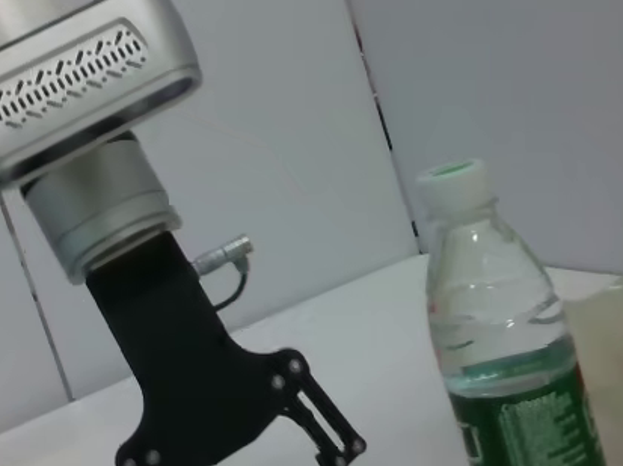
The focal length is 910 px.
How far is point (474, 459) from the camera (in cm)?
41.8
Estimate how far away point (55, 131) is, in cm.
36.0
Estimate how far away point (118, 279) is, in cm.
39.5
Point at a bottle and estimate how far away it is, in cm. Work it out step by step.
Location: (513, 421)
Opposite edges: (443, 378), (573, 341)
Span in the image = sqrt((573 - 443)^2 + (378 - 341)^2) = 135 px
Actual span: about 5.9 cm
Distance = focal length * actual span / span in the image = 910 * 5.9 / 135 = 39.8 cm
